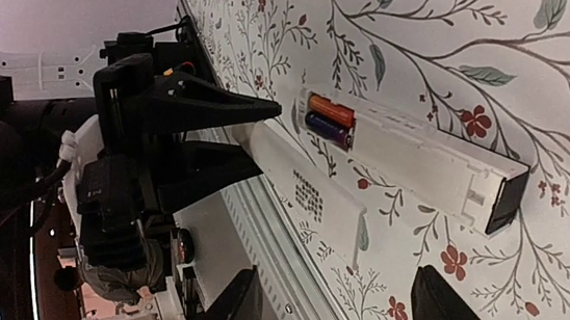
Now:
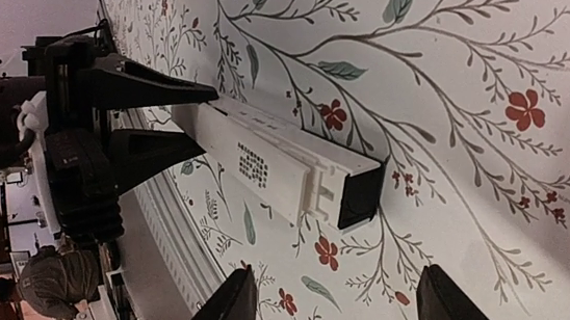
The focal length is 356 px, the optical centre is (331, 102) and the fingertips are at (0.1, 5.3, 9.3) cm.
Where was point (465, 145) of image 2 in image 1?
out of view
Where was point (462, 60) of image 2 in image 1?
out of view
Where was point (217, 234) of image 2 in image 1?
[320, 238]
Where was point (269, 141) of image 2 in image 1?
[408, 141]
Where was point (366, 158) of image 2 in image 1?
[518, 163]
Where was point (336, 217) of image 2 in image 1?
[484, 222]
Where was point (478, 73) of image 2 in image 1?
out of view
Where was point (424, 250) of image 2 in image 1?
[564, 261]
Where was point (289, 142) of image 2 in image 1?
[433, 143]
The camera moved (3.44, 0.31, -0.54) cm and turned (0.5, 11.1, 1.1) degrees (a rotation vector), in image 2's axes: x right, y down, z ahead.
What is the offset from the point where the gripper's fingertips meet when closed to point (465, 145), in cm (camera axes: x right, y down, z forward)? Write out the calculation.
Same point in image 1: out of view, so can't triangulate
Depth ≈ 12.3 cm
Right of the camera ≈ 4.9 cm
Down from the camera ≈ 1.6 cm
From the fingertips = (right, down, depth) - fingertips = (4.9, 1.6, 12.3) - (0.1, 5.3, 9.3) = (4.8, -3.7, 3.0) cm
Between the fingers? no
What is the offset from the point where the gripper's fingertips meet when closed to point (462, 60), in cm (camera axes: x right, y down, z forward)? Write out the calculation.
Same point in image 1: out of view, so can't triangulate
Depth ≈ 12.3 cm
Right of the camera ≈ 4.8 cm
Down from the camera ≈ -1.5 cm
From the fingertips = (right, down, depth) - fingertips = (4.8, -1.5, 12.3) - (0.1, 5.3, 9.3) = (4.7, -6.8, 3.0) cm
Between the fingers? no
